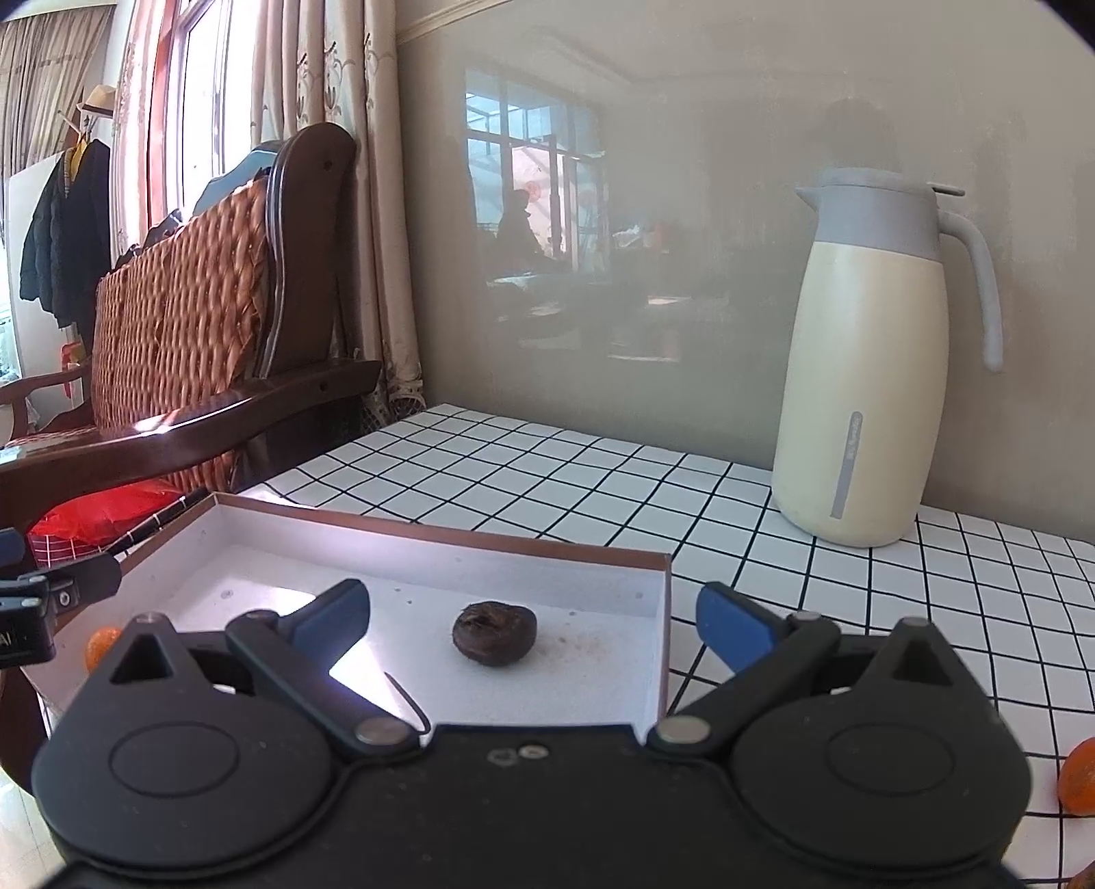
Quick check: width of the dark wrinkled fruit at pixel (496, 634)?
~4.1 centimeters
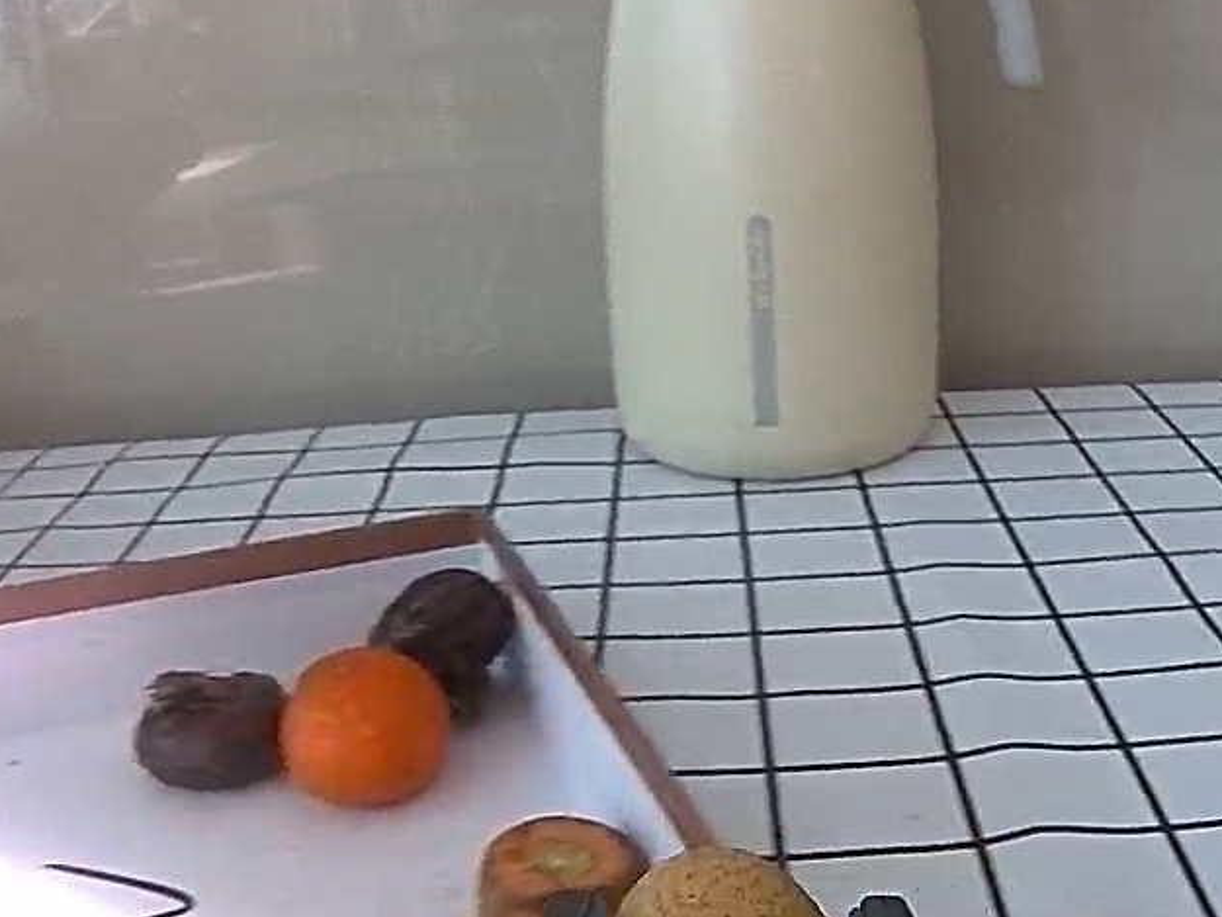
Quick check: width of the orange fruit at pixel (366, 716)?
~4.3 centimeters
